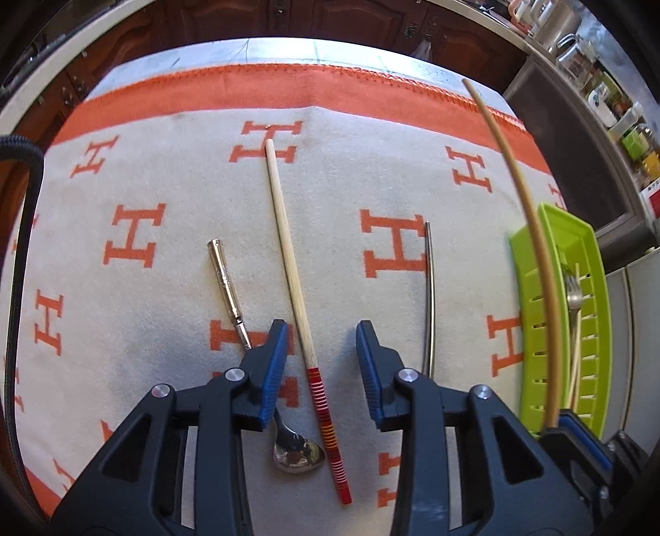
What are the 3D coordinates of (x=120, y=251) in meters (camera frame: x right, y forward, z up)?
(-0.125, 0.121, 0.006)

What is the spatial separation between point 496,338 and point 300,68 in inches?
11.13

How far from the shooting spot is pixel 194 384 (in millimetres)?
105

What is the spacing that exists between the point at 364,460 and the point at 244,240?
0.446ft

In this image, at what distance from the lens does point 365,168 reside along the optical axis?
0.527 feet

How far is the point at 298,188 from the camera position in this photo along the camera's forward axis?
0.149 meters

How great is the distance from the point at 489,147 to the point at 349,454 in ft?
0.925

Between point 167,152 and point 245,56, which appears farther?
point 245,56

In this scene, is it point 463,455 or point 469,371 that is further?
point 469,371

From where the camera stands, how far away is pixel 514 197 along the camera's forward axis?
181mm

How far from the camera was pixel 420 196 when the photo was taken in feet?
0.524

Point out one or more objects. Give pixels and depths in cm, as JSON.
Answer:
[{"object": "spoon", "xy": [227, 285], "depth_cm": 12.3}, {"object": "striped chopstick", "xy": [297, 289], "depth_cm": 12.7}, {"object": "metal chopstick", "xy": [431, 297], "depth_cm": 13.7}, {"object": "cloth", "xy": [371, 173], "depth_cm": 16.0}]

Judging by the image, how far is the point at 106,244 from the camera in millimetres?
120

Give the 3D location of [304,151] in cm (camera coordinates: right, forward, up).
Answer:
(-1.2, 15.9, 7.3)

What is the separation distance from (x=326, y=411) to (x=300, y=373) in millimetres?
23

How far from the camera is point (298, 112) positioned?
6.80 inches

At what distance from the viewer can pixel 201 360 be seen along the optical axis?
0.110 metres

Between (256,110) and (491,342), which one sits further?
(256,110)
